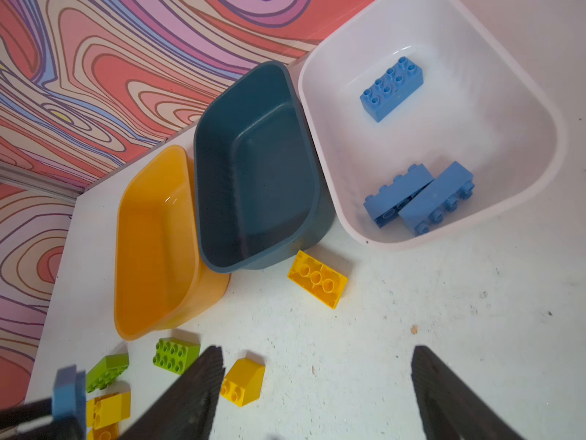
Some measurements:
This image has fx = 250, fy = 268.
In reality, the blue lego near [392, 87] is 3.6 centimeters wide.
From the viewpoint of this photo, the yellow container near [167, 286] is 39.1 centimeters away.
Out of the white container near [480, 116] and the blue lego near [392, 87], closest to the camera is the white container.
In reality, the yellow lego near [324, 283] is 3.1 centimeters wide.
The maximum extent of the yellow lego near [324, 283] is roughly 6.2 centimeters.
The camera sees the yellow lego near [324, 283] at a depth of 25.1 centimeters.
